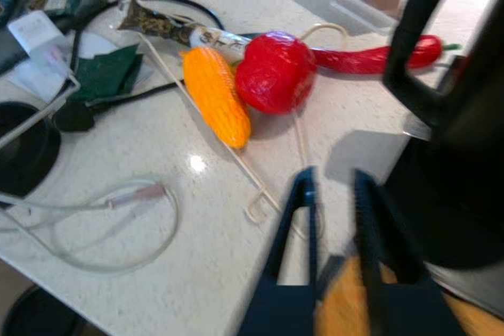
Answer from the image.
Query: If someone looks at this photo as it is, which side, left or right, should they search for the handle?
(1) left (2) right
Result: (2) right
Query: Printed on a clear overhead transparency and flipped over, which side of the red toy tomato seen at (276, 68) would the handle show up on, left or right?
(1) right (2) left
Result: (2) left
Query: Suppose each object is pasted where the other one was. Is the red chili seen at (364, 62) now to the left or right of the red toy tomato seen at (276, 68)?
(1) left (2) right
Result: (1) left
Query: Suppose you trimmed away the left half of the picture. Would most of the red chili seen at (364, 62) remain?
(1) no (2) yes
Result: (2) yes
